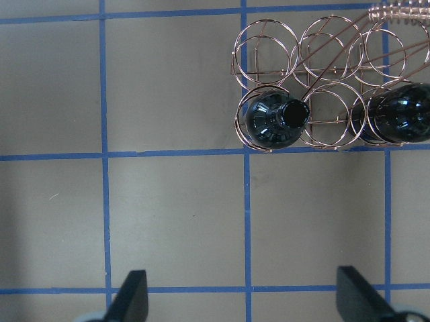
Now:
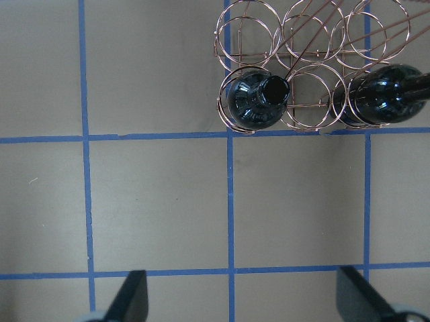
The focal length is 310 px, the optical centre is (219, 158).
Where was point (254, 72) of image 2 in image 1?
[272, 93]
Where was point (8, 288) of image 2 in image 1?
[27, 302]
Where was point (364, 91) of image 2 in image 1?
[384, 109]
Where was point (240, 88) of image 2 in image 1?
[258, 108]
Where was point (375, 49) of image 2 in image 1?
[394, 65]
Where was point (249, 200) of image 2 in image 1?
[266, 218]
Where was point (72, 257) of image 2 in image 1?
[90, 272]
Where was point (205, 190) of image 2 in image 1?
[221, 207]
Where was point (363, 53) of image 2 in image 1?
[382, 70]
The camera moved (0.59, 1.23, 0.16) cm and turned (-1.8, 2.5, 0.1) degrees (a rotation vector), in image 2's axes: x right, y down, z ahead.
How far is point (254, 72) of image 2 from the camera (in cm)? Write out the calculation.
Same point in image 1: (272, 93)
Lens distortion: small
Without the rotation = (272, 93) rotated by (1.8, -2.5, -0.1) degrees = (258, 83)
Shift in y = 83 - 72 = 11 px
Pixels from centre = 83 - 158 = -75 px
Depth = (focal length · move down - pixels from centre · move ahead) / shift = (310 · 1.23 - (-75) · 0.16) / 11 = (381.3 - (-12)) / 11 = 393.3 / 11 = 35.8 cm
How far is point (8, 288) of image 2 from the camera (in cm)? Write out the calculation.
Same point in image 1: (27, 302)
Lens distortion: small
Without the rotation = (27, 302) rotated by (1.8, -2.5, -0.1) degrees = (11, 295)
Shift in y = 295 - 288 = 7 px, too small to triangulate
Estimated depth ≈ 53.9 cm
